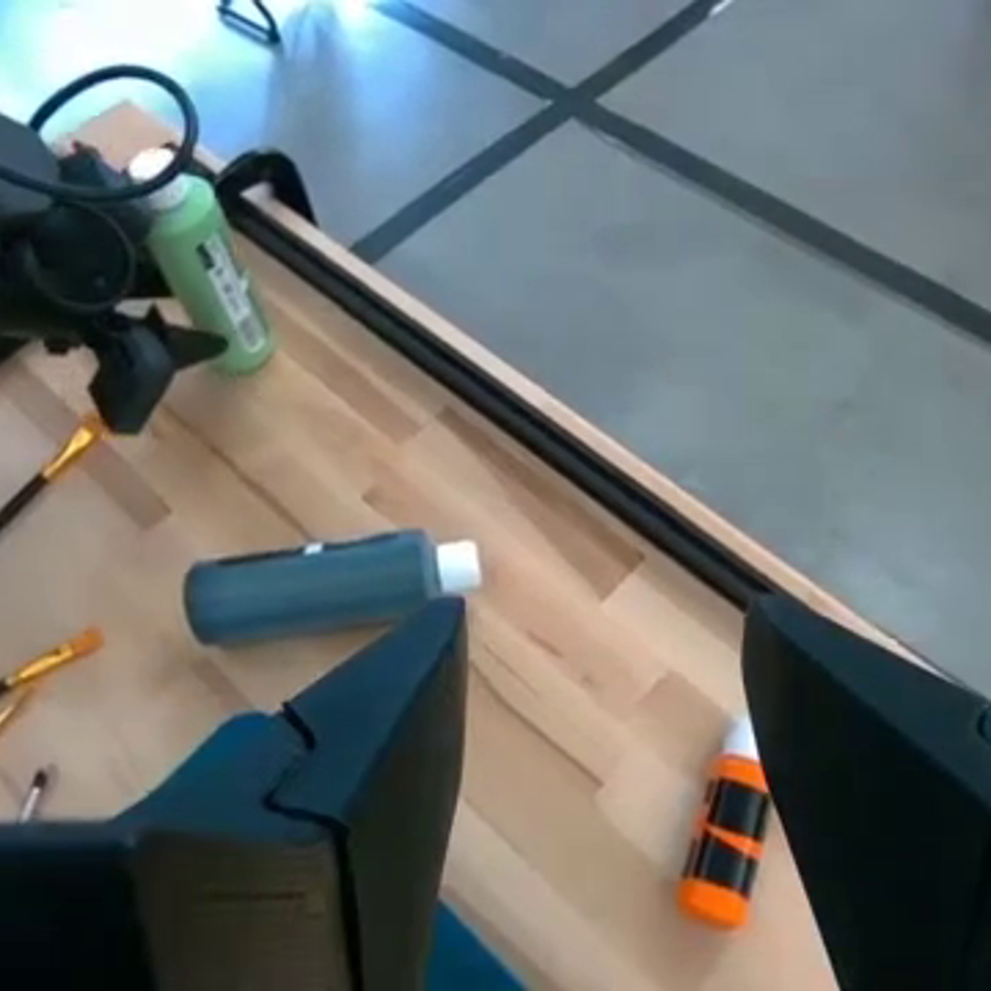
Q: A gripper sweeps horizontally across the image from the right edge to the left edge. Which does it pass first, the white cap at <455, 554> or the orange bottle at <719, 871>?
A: The orange bottle
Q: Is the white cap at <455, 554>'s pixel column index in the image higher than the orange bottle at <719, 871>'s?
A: No
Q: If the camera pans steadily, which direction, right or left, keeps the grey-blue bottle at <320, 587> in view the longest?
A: Left
